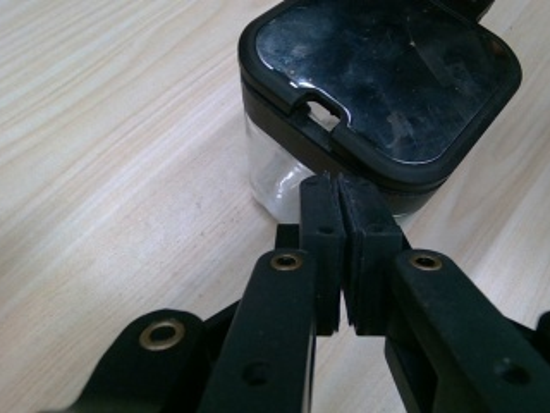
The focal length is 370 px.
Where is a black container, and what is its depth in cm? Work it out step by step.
Location: (396, 64)
Endpoints: (247, 112), (508, 99)
Size in the image = √((508 - 247)² + (112 - 99)²) = 261 px
Actual size ≈ 8.0 cm
Distance = focal length × actual size / size in the image = 370 × 8.0 / 261 = 11.3 cm
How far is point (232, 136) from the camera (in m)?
0.200
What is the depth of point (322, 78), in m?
0.105
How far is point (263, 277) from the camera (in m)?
0.069
